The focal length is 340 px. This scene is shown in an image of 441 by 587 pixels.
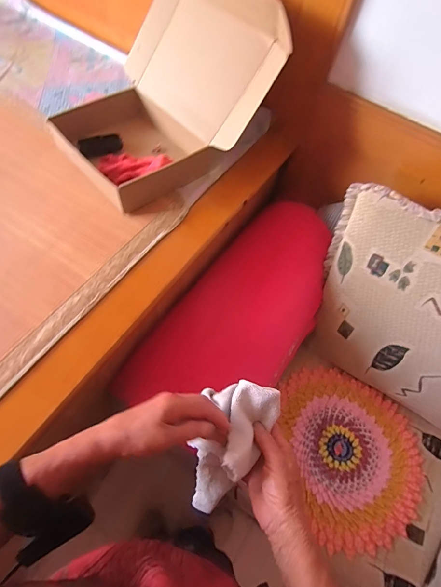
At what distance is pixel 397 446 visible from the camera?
90.1 centimetres

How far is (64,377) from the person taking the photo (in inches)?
22.99

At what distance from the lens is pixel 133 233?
751 millimetres

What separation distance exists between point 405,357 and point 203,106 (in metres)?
0.838

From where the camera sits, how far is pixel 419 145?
0.781 m

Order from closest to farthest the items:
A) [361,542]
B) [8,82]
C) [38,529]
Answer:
[38,529]
[361,542]
[8,82]

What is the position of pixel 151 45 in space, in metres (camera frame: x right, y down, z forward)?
(-0.177, -0.634, 0.869)

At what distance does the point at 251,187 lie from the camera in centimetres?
84.8

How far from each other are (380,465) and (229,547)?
20.71 inches

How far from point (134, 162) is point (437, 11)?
67.1 cm

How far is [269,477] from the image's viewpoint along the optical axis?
0.385 meters

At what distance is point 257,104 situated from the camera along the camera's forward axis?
731 mm

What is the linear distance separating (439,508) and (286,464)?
0.713 m

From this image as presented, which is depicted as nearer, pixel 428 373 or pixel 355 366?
pixel 428 373

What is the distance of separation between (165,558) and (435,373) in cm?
76.6

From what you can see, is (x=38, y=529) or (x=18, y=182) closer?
(x=38, y=529)

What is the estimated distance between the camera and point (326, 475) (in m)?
0.853

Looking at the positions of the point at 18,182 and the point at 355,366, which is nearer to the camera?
the point at 18,182

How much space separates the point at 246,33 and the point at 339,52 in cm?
23.3

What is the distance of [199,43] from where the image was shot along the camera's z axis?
0.844 metres

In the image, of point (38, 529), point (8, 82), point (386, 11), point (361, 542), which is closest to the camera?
point (38, 529)

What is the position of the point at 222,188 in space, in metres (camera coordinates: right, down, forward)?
(0.005, -0.256, 0.830)

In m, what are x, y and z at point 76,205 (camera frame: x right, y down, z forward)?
(-0.330, -0.204, 0.784)
